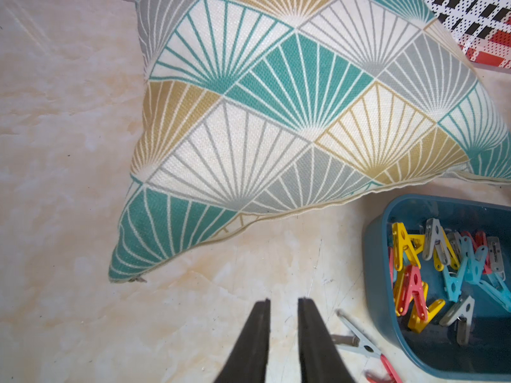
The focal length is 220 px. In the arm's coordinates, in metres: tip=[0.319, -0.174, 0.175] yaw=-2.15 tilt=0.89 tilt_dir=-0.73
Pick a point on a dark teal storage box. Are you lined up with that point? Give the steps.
Dark teal storage box: pixel (499, 356)
Where the gripper would land if lowered vertically: (255, 297)
Error right in the image ≈ 0.283 m
Error up in the image ≈ -0.061 m
Image right, in the arm's axes = (cos(yaw), sin(yaw)) = (cos(-2.15), sin(-2.15)) = (-0.547, -0.837)
Image up, in the arm's axes = (-sin(yaw), cos(yaw)) = (0.837, -0.547)
Move = error right × image right + error up × image up = 0.283 × (-0.547, -0.837) + (-0.061) × (0.837, -0.547) = (-0.206, -0.204) m
Target = tip + move = (0.319, -0.174) + (-0.206, -0.204) = (0.113, -0.378) m
Distance to move = √((-0.206)² + (-0.204)²) = 0.290 m
Lined up (within 0.02 m)? 0.290 ≥ 0.02, so no
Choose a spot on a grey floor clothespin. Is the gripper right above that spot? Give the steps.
Grey floor clothespin: pixel (461, 311)
Where the gripper would land if lowered vertically: (255, 297)
Error right in the image ≈ 0.254 m
Error up in the image ≈ -0.017 m
Image right, in the arm's axes = (cos(yaw), sin(yaw)) = (cos(-2.15), sin(-2.15)) = (-0.547, -0.837)
Image up, in the arm's axes = (-sin(yaw), cos(yaw)) = (0.837, -0.547)
Move = error right × image right + error up × image up = 0.254 × (-0.547, -0.837) + (-0.017) × (0.837, -0.547) = (-0.153, -0.203) m
Target = tip + move = (0.319, -0.174) + (-0.153, -0.203) = (0.166, -0.377) m
Distance to move = √((-0.153)² + (-0.203)²) = 0.254 m
Lined up (within 0.02 m)? 0.254 ≥ 0.02, so no
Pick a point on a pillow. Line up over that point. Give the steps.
Pillow: pixel (310, 102)
Where the gripper would land if lowered vertically: (255, 297)
Error right in the image ≈ 0.025 m
Error up in the image ≈ 0.131 m
Image right, in the arm's axes = (cos(yaw), sin(yaw)) = (cos(-2.15), sin(-2.15)) = (-0.547, -0.837)
Image up, in the arm's axes = (-sin(yaw), cos(yaw)) = (0.837, -0.547)
Move = error right × image right + error up × image up = 0.025 × (-0.547, -0.837) + 0.131 × (0.837, -0.547) = (0.096, -0.093) m
Target = tip + move = (0.319, -0.174) + (0.096, -0.093) = (0.415, -0.267) m
Distance to move = √(0.096² + (-0.093)²) = 0.134 m
Lined up already (within 0.02 m)? 0.134 ≥ 0.02, so no
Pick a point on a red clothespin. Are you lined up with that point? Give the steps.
Red clothespin: pixel (412, 282)
Where the gripper would land if lowered vertically: (255, 297)
Error right in the image ≈ 0.183 m
Error up in the image ≈ 0.014 m
Image right, in the arm's axes = (cos(yaw), sin(yaw)) = (cos(-2.15), sin(-2.15)) = (-0.547, -0.837)
Image up, in the arm's axes = (-sin(yaw), cos(yaw)) = (0.837, -0.547)
Move = error right × image right + error up × image up = 0.183 × (-0.547, -0.837) + 0.014 × (0.837, -0.547) = (-0.088, -0.161) m
Target = tip + move = (0.319, -0.174) + (-0.088, -0.161) = (0.231, -0.335) m
Distance to move = √((-0.088)² + (-0.161)²) = 0.183 m
Lined up (within 0.02 m)? 0.183 ≥ 0.02, so no
